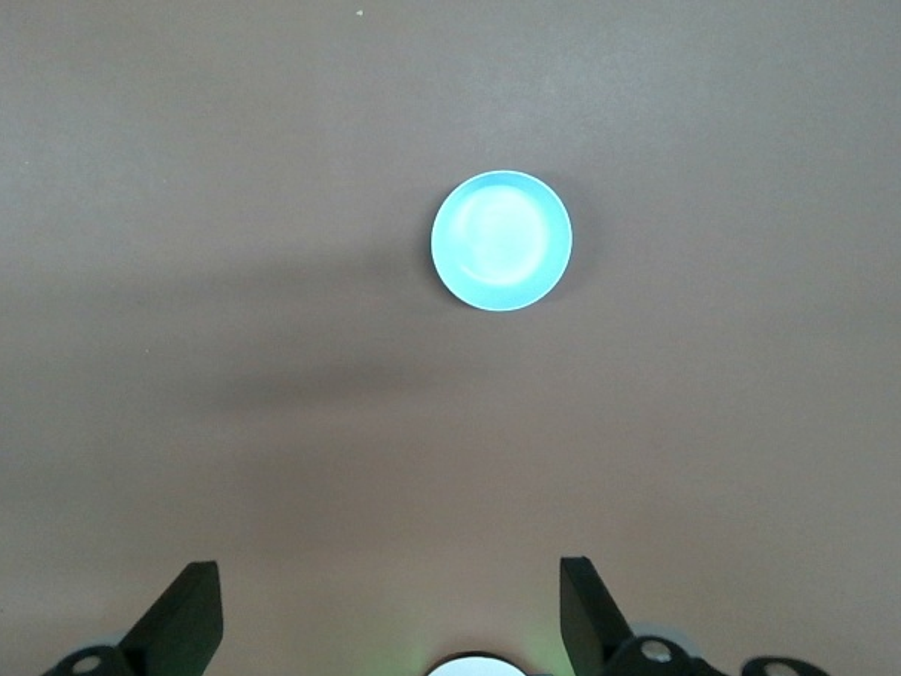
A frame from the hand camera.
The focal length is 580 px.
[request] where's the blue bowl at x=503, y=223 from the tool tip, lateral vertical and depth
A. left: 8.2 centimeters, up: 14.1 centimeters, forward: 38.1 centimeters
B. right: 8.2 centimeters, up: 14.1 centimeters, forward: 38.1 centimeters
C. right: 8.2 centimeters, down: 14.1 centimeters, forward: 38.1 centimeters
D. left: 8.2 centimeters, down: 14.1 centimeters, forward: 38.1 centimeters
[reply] B
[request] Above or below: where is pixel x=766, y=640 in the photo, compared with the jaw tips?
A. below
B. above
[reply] A
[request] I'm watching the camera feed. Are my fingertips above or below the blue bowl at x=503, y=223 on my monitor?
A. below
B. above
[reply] A
